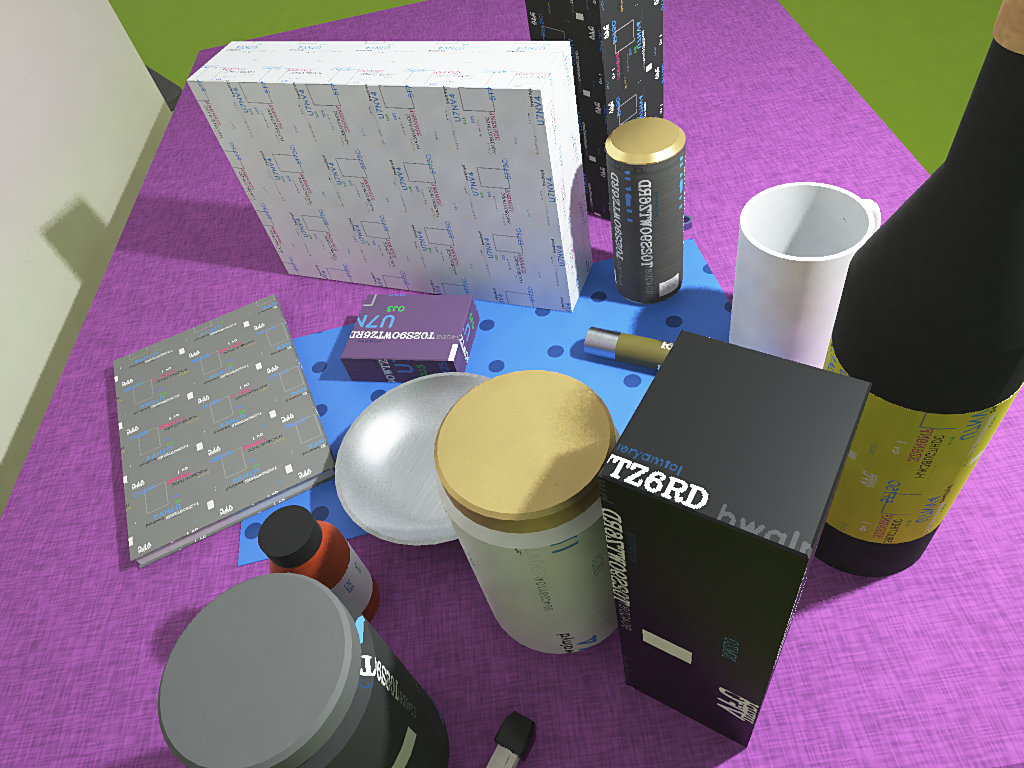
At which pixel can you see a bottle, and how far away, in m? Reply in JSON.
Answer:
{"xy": [317, 556], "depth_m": 0.376}

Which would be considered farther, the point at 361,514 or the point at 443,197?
the point at 443,197

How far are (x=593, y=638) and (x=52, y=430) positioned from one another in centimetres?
47.5

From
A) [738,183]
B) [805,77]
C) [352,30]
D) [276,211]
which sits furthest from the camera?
[352,30]

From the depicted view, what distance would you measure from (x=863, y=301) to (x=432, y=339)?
1.063ft

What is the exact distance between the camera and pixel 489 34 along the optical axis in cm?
92.5

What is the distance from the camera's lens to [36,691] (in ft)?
1.435

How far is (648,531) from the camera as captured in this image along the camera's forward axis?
0.777 ft

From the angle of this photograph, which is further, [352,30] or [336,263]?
[352,30]

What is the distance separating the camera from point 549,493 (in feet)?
0.957

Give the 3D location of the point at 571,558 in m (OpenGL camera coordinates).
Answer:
(0.026, -0.077, -0.313)

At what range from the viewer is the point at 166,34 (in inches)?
122.89

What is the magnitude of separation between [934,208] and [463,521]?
217 mm

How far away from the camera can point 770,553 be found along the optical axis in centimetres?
20.7

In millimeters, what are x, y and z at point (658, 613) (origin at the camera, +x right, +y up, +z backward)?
(59, -92, -285)

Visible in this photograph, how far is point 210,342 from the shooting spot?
602mm

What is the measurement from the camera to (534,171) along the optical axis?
0.476 meters

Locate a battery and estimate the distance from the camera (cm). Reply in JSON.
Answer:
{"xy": [626, 347], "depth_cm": 51.2}

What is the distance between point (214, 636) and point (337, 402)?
11.32 inches
